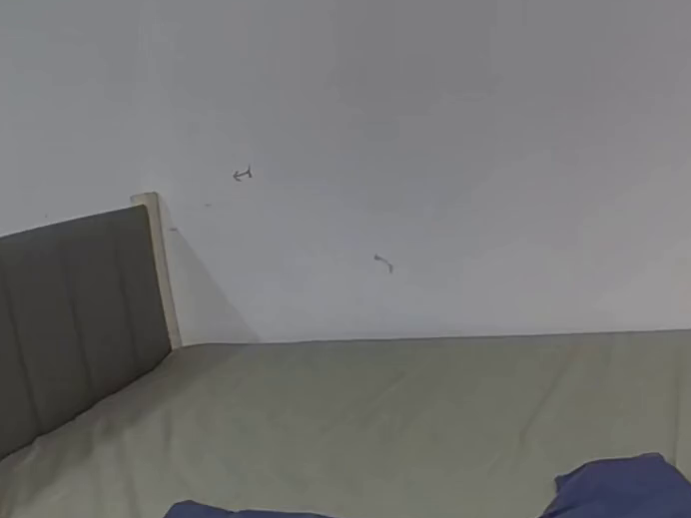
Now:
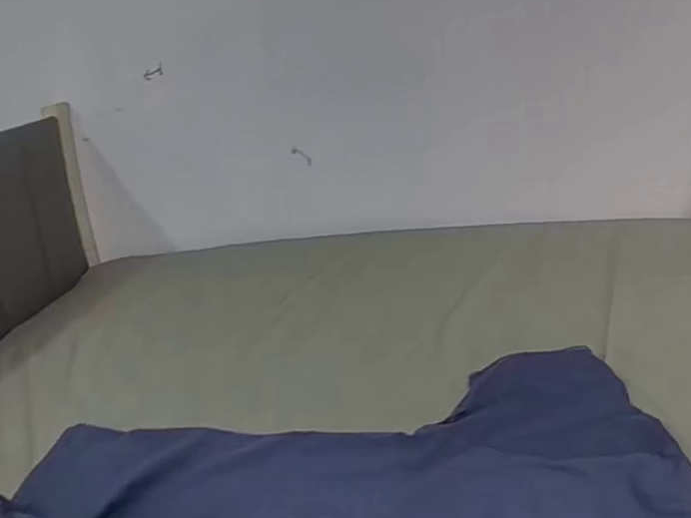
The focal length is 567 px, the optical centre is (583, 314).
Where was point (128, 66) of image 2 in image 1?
[219, 164]
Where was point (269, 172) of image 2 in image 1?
[353, 275]
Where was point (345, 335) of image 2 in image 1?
[436, 436]
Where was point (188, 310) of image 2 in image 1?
[281, 402]
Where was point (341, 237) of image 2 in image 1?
[420, 340]
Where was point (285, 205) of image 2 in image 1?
[367, 307]
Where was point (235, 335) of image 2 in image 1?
[331, 430]
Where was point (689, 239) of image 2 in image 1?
out of view
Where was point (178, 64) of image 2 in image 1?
[268, 168]
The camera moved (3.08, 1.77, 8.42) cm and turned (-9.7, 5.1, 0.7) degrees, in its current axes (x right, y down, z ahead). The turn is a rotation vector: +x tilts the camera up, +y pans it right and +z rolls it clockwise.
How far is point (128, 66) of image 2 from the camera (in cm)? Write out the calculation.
Match in image 1: (219, 164)
Lens distortion: too large to triangulate
Estimated depth ≈ 88.4 cm
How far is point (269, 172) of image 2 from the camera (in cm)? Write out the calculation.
Match in image 1: (353, 275)
Lens distortion: too large to triangulate
Estimated depth ≈ 104.1 cm
